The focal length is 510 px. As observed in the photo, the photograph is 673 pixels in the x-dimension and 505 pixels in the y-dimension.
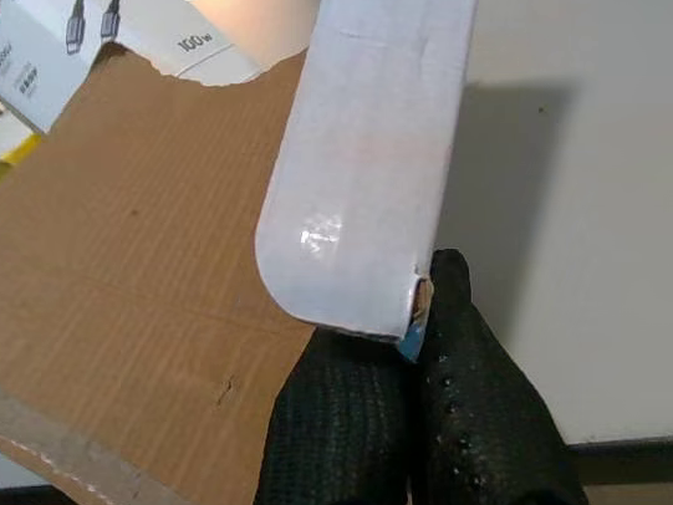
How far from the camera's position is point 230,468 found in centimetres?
9.9

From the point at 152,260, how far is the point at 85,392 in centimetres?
3.9

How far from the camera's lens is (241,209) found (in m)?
0.14

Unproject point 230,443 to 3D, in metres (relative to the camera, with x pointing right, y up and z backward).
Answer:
(-0.021, -0.038, -0.103)

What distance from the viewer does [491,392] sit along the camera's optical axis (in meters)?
0.06

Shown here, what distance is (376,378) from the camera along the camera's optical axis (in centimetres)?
6.4

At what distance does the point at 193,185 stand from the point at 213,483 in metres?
0.09

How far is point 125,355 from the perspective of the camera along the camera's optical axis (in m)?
0.13

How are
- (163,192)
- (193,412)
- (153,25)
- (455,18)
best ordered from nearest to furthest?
(455,18) < (193,412) < (163,192) < (153,25)

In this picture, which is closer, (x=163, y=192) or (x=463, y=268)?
(x=463, y=268)

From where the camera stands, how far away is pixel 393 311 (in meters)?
0.07

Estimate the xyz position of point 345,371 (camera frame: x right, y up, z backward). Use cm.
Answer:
(0.1, -1.5, -6.5)

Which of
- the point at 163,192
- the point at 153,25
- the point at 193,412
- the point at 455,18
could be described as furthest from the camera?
the point at 153,25

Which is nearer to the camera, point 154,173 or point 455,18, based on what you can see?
point 455,18

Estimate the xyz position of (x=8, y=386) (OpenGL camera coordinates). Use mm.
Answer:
(-86, -35, -136)

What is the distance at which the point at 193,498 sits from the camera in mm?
98

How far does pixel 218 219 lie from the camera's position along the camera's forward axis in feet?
0.47

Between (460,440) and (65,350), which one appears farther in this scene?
(65,350)

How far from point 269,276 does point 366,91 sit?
0.03m

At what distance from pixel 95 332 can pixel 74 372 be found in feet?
0.04

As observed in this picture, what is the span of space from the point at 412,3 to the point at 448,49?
0.036 feet

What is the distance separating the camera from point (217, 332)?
122 mm

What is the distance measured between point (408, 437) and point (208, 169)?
117 millimetres
